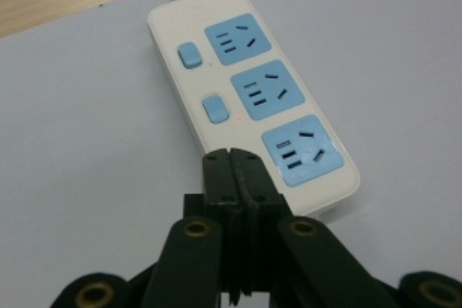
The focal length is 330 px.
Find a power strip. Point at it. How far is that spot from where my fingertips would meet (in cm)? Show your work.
Where the fingertips would meet: pixel (232, 172), depth ≈ 11.2 cm
Power strip: pixel (249, 107), depth ≈ 18.7 cm
Ahead = object depth − fingertip depth = 18.7 − 11.2 = 7.5 cm
Right of the fingertips ≈ 1.7 cm
Down from the fingertips ≈ -3.3 cm
Straight-line distance = √(ahead² + right² + down²) = √(7.5² + 1.7² + (-3.3)²) = 8.4 cm
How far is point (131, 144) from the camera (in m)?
0.214
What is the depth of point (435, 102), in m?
0.215
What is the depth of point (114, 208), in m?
0.198
